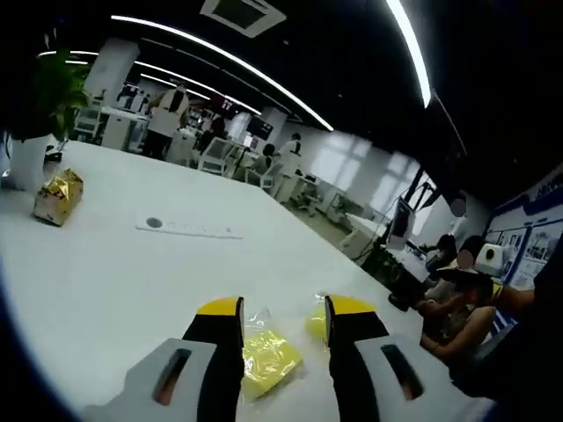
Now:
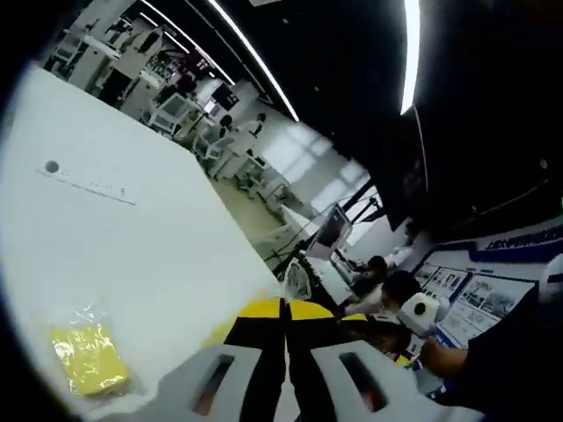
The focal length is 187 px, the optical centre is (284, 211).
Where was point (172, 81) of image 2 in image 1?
[206, 127]
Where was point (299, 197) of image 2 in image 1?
[357, 202]
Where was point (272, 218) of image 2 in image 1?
[336, 229]
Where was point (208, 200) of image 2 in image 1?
[292, 222]
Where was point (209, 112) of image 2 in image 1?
[249, 145]
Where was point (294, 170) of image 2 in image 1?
[343, 177]
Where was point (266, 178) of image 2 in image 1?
[321, 192]
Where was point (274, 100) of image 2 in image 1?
[303, 117]
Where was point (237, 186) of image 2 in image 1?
[295, 208]
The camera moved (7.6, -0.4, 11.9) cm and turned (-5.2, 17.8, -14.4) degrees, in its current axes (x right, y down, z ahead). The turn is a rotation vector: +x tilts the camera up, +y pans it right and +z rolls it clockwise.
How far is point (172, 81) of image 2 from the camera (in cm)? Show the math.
In image 1: (206, 127)
Lens distortion: too large to triangulate
Depth by eye: about 190.7 cm
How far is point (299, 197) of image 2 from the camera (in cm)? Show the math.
In image 1: (357, 202)
Lens distortion: small
Without the rotation = (357, 202) rotated by (5.2, -17.8, 14.4) degrees = (298, 196)
Shift in x = 298 - 299 = -1 px, too small to triangulate
Depth by eye: about 488.5 cm
